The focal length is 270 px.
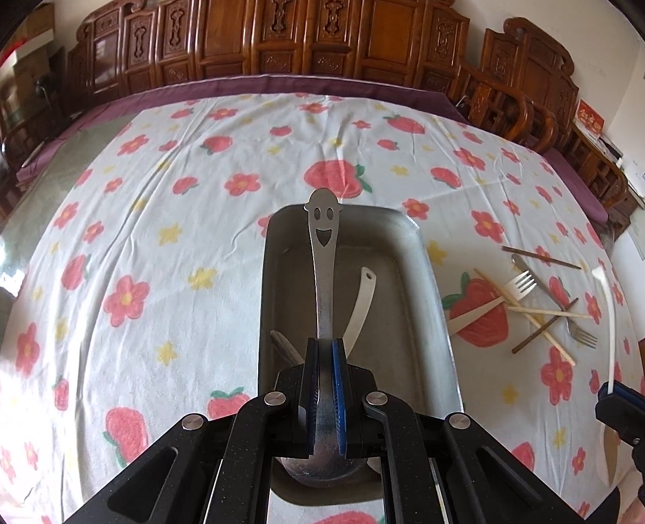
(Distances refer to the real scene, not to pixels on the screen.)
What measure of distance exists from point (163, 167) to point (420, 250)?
1.176 feet

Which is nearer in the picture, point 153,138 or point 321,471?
point 321,471

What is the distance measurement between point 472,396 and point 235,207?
0.304 m

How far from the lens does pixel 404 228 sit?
22.2 cm

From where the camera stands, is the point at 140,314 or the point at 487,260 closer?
the point at 140,314

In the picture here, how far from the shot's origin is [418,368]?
0.196 metres

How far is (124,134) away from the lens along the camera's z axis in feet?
1.299

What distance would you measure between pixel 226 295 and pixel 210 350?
0.051 m

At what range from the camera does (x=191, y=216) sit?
10.63 inches

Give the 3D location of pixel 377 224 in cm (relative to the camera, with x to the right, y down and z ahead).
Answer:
(4.9, -3.3, 23.2)

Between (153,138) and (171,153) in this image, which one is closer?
(171,153)

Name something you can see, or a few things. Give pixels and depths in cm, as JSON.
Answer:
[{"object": "steel spoon", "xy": [323, 262], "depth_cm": 14.3}, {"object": "cream spoon", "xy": [360, 302], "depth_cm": 21.9}, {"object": "grey metal tray", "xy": [430, 298], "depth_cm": 18.5}]

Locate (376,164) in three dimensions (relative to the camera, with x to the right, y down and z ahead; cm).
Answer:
(7.5, -13.8, 35.2)

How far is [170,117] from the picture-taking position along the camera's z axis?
42.7cm

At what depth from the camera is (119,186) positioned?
0.300 meters

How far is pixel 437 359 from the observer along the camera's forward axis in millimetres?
166

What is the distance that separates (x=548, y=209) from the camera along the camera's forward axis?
37.2 centimetres

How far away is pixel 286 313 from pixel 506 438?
236mm
